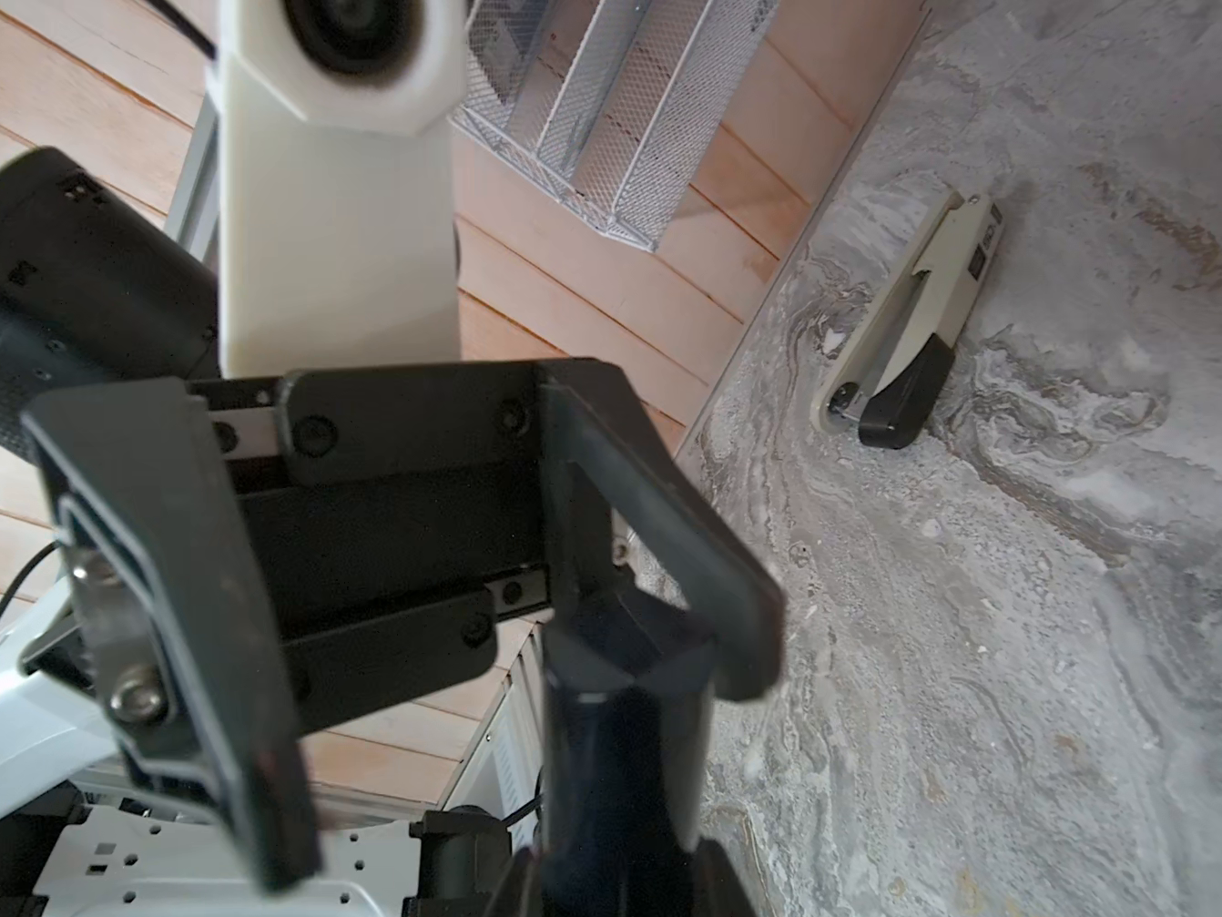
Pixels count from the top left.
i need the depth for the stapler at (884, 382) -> 367 mm
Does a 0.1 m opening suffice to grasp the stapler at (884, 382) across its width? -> Yes
